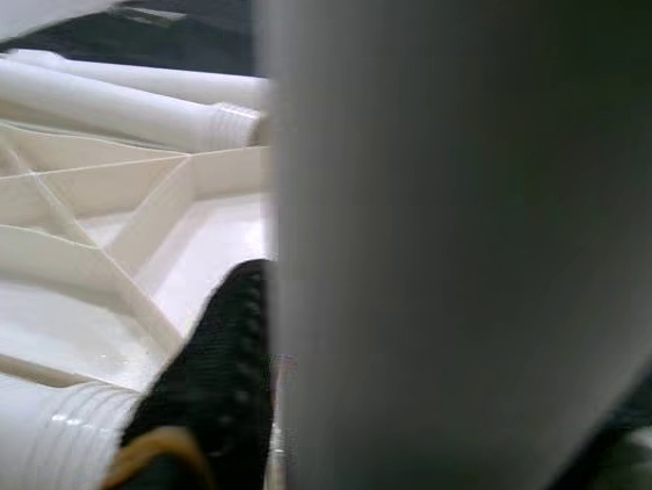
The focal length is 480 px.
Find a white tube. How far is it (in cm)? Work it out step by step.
Position in the image: (180, 124)
Edges: (103, 127), (111, 83)
Span in pixels = √((111 - 103)² + (127 - 83)²) = 45 px
Actual span ≈ 3.2 cm
Depth = focal length · actual span / span in pixels = 480 · 3.2 / 45 = 34.1 cm
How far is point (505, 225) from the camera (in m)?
0.042
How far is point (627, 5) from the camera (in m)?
0.032
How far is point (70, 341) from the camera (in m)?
0.227
